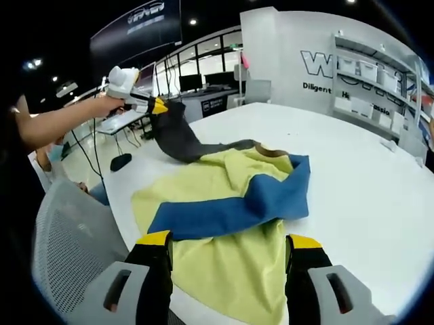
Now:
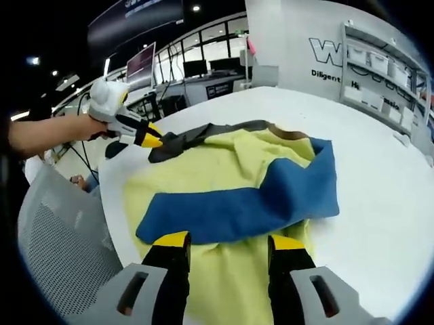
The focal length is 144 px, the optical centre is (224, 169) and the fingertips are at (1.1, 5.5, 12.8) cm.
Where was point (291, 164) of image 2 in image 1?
[269, 179]
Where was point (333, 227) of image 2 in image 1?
[305, 226]
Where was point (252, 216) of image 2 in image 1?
[237, 218]
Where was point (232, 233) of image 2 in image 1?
[221, 229]
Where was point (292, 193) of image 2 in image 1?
[266, 200]
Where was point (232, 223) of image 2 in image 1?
[221, 223]
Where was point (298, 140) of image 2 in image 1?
[279, 157]
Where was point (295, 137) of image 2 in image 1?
[276, 155]
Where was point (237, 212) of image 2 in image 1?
[225, 215]
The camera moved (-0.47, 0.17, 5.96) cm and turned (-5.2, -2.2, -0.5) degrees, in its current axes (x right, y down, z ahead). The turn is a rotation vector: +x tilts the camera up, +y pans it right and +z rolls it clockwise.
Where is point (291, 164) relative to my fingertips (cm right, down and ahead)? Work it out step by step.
Same point in image 1: (269, 179)
Lens distortion: too large to triangulate
Depth by eye ≈ 16.6 cm
Right of the camera ≈ 8.4 cm
Down from the camera ≈ -0.6 cm
Offset = (right, down, depth) - fingertips = (8.4, -0.6, 16.6) - (1.1, 5.5, 12.8) = (7.3, -6.1, 3.8) cm
Would the fingertips close on that exact spot? no
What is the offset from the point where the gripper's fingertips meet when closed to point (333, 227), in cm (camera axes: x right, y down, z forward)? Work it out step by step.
Same point in image 1: (305, 226)
Lens distortion: too large to triangulate
Depth by eye ≈ 14.0 cm
Right of the camera ≈ 14.6 cm
Down from the camera ≈ 7.8 cm
Offset = (right, down, depth) - fingertips = (14.6, 7.8, 14.0) - (1.1, 5.5, 12.8) = (13.5, 2.3, 1.2) cm
Would the fingertips close on that exact spot? no
